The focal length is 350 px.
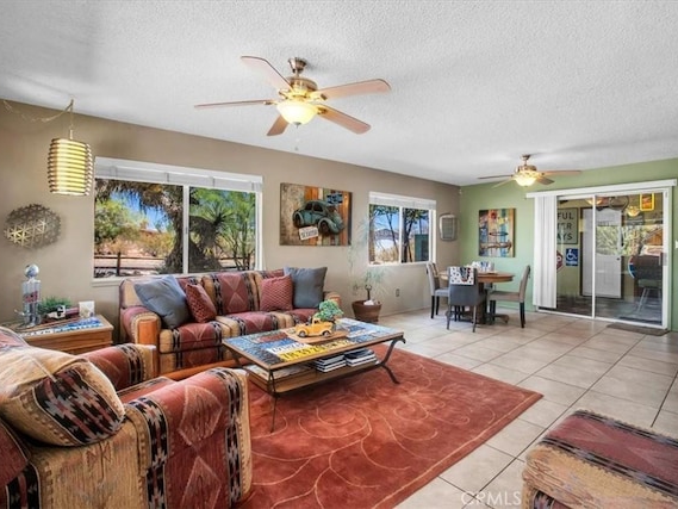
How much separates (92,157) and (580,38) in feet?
13.3

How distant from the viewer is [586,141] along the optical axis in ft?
13.5

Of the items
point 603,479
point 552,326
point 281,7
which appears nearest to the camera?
point 603,479

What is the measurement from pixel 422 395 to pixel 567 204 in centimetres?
500

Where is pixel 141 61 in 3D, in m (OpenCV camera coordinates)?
(-1.34, -1.31, 2.43)

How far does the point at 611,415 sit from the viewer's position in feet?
8.30

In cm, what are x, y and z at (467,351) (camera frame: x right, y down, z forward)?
(148, 111, 399)

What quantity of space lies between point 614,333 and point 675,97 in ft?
10.7

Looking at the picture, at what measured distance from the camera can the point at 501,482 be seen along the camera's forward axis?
6.01 feet

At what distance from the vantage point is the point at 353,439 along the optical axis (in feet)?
7.26

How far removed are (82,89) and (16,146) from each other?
0.90 metres

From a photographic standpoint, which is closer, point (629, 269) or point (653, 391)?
point (653, 391)

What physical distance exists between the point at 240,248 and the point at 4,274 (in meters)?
2.20

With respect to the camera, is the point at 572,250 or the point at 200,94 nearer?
the point at 200,94

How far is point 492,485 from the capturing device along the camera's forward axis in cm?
181

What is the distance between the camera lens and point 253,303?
4086 mm

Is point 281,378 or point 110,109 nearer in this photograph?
point 281,378

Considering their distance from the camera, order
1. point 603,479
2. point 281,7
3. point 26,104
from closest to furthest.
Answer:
1. point 603,479
2. point 281,7
3. point 26,104

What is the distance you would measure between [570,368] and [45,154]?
17.7 ft

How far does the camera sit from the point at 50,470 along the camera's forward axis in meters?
1.09

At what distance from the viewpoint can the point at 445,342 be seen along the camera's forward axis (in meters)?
4.33

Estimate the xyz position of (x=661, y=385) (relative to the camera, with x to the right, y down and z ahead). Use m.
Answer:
(2.83, 1.15, 3.01)

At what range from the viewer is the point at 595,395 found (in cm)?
284
